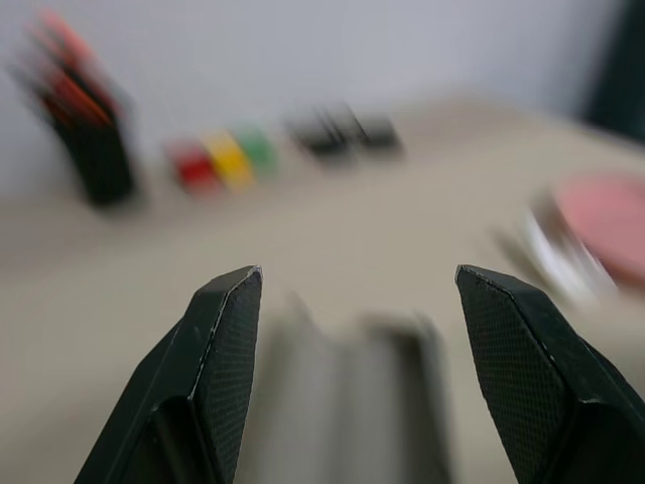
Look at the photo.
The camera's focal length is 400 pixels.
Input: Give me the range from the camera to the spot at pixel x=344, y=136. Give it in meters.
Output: The spot at pixel x=344, y=136 sits 0.593 m from the camera.
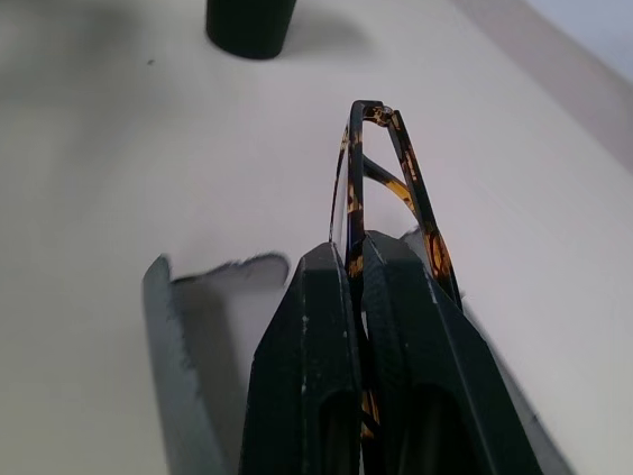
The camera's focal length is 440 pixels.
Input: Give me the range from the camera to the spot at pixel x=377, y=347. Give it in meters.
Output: The spot at pixel x=377, y=347 sits 0.066 m from the camera.
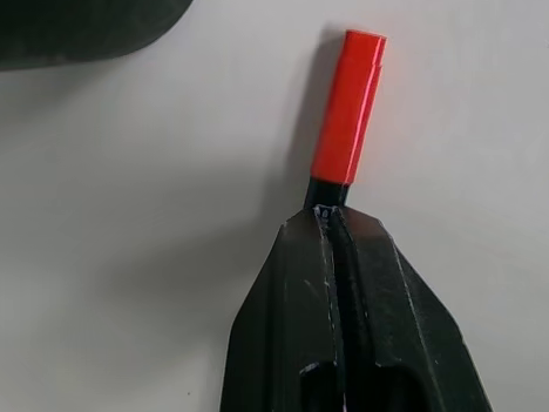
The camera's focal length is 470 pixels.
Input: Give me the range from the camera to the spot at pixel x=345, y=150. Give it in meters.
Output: The spot at pixel x=345, y=150 sits 0.097 m from the camera.
